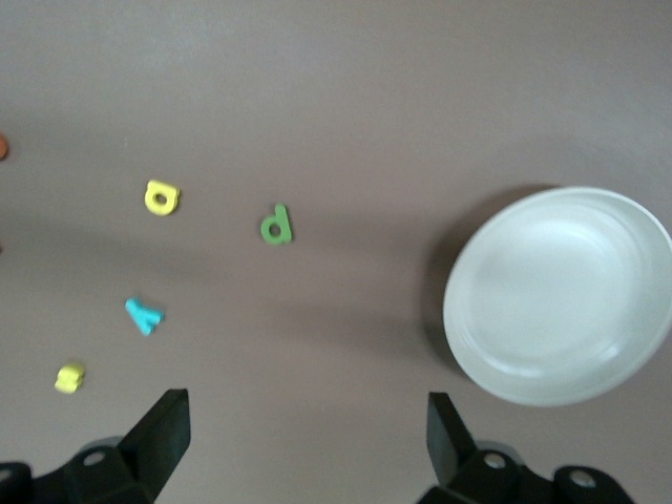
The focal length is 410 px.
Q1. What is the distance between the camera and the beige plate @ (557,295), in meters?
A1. Looks like 0.36 meters.

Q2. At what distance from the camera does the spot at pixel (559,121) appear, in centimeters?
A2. Somewhere near 32 centimeters.

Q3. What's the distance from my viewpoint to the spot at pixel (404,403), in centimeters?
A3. Looks like 40 centimeters.

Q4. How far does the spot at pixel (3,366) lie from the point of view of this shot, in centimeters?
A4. 39 centimeters, roughly.

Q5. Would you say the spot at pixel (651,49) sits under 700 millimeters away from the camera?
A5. Yep.

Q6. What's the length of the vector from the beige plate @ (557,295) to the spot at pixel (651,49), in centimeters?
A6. It comes to 21 centimeters.

